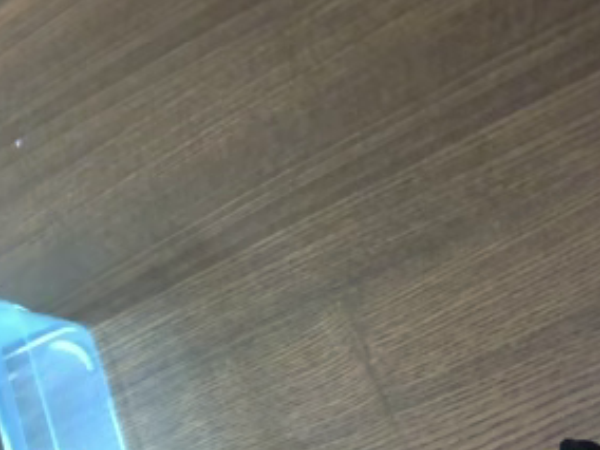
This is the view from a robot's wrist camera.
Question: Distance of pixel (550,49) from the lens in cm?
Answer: 32.5 centimeters

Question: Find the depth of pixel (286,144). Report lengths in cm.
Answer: 35.1 centimeters

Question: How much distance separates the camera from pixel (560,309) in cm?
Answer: 29.9 centimeters

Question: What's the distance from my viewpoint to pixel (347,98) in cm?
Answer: 34.7 centimeters

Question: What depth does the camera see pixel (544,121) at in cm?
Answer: 31.9 centimeters

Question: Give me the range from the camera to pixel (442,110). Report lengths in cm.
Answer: 33.2 centimeters

